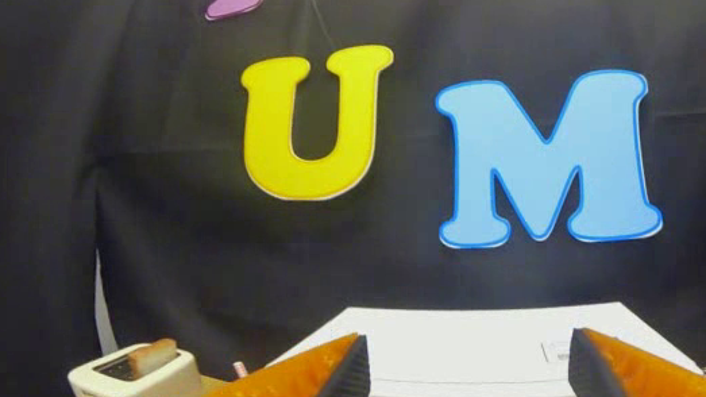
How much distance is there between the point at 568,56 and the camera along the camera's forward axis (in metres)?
0.614

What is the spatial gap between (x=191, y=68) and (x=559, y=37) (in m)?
0.764

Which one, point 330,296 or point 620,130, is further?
point 330,296

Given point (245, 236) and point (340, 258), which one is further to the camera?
point (245, 236)

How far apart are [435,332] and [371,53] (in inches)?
21.43

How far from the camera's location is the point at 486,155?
2.156 feet

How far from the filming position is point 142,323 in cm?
93.3

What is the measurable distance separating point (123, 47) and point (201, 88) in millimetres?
358

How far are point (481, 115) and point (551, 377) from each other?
0.471 m

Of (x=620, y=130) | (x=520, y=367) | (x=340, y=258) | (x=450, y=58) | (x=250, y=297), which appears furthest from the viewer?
(x=250, y=297)

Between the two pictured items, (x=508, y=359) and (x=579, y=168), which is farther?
(x=579, y=168)

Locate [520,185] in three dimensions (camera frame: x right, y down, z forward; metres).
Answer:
(0.251, -0.021, 0.633)

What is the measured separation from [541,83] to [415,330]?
1.538 ft

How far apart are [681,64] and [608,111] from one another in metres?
0.170

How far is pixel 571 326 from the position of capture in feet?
1.552

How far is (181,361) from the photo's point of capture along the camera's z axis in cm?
59.8

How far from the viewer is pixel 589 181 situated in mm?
588

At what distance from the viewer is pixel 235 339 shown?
33.46 inches

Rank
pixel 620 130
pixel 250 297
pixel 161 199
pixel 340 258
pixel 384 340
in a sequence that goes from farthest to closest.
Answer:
pixel 161 199 → pixel 250 297 → pixel 340 258 → pixel 620 130 → pixel 384 340

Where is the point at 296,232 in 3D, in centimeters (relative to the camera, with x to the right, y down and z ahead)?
(-10.3, 7.0, 78.6)

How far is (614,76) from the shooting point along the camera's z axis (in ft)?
1.896

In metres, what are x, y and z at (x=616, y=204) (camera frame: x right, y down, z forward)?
(0.384, 0.016, 0.570)

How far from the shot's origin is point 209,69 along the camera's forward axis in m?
0.891
